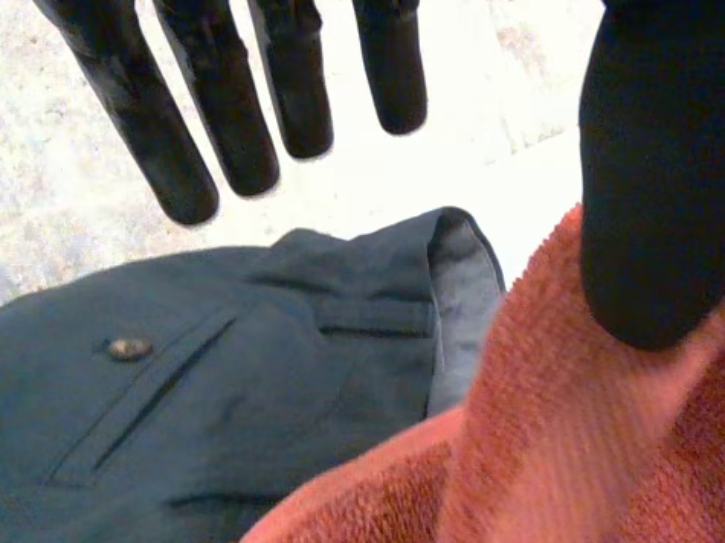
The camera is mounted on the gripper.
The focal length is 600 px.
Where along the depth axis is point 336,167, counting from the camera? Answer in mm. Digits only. 601
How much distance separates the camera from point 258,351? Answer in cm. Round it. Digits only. 25
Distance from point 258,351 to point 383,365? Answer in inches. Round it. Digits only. 2
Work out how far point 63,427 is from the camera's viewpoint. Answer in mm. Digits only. 196
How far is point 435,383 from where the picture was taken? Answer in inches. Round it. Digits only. 10
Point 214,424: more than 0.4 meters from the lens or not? No.
